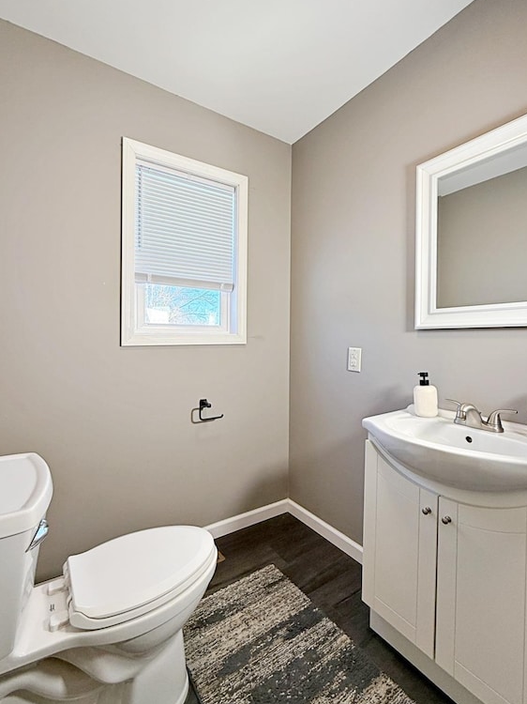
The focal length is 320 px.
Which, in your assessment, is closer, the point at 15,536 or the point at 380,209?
the point at 15,536

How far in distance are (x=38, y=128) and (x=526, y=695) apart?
252 centimetres

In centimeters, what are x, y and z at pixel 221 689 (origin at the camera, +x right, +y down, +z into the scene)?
(-14, 114, 109)

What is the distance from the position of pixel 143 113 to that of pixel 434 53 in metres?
1.35

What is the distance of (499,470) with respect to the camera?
81cm

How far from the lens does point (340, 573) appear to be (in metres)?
1.62

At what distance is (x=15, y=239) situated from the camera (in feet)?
4.26

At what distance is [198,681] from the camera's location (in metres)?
1.11

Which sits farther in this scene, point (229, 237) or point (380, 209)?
point (229, 237)

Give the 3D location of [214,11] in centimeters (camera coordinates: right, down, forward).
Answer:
(-20, -136, 125)

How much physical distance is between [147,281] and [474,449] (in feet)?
5.28

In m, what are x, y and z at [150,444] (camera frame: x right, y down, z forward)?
(-0.59, 0.48, 1.66)

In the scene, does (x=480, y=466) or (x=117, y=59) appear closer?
(x=480, y=466)

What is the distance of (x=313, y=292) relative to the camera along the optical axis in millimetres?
1951

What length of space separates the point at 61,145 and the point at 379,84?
1.52 meters

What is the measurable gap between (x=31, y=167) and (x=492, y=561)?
2.16 metres

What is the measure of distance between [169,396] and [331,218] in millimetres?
1359

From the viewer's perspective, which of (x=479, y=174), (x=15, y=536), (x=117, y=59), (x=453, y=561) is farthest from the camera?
(x=117, y=59)

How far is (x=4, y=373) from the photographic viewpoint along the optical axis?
4.26 ft

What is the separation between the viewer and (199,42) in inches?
54.2

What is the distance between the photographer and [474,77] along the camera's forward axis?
1.20 m

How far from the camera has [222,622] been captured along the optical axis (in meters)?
1.34

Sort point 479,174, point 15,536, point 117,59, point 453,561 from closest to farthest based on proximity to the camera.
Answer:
point 15,536 < point 453,561 < point 479,174 < point 117,59
